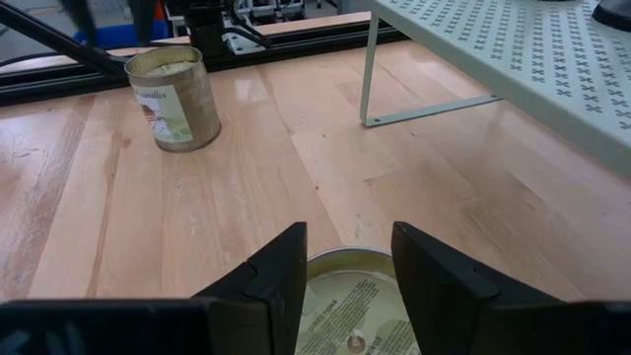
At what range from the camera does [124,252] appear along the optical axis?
254 millimetres

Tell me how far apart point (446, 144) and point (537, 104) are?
7.47 inches

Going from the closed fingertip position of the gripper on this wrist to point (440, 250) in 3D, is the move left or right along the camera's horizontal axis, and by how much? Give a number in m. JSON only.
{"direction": "right", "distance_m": 0.021}

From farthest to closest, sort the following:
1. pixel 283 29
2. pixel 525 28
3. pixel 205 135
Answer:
pixel 283 29, pixel 205 135, pixel 525 28

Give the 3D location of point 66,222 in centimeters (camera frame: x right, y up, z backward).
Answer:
(-22.1, -3.7, -28.0)

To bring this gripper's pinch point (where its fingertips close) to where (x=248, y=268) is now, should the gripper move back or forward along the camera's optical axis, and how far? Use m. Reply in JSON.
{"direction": "back", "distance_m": 0.038}

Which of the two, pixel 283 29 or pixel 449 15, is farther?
pixel 283 29

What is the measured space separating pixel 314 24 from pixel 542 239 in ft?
1.706

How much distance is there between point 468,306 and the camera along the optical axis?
2.41 inches

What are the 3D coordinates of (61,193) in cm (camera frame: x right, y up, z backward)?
(-24.6, -1.3, -30.6)

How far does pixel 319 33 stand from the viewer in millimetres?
553

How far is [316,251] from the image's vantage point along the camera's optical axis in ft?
0.821

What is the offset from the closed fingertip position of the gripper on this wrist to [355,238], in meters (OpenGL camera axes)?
(0.021, -0.028, -0.150)

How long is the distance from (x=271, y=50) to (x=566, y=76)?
1.387ft

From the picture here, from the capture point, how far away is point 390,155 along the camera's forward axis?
33.3 centimetres

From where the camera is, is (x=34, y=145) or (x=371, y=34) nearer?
(x=371, y=34)

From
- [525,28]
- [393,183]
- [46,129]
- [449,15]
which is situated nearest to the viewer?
[525,28]

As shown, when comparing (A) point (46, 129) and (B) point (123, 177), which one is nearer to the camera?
(B) point (123, 177)

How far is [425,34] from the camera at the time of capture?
0.229 meters

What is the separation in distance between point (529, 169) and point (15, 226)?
47.8cm

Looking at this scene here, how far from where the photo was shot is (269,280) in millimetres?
66

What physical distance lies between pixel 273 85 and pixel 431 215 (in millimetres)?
294

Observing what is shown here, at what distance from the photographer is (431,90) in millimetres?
433

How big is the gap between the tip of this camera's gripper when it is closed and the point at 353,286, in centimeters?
5.5

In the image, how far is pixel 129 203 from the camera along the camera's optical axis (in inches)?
11.60

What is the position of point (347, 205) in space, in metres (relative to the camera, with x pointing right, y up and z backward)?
(0.027, -0.023, -0.284)

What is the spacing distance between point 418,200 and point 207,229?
18.5 cm
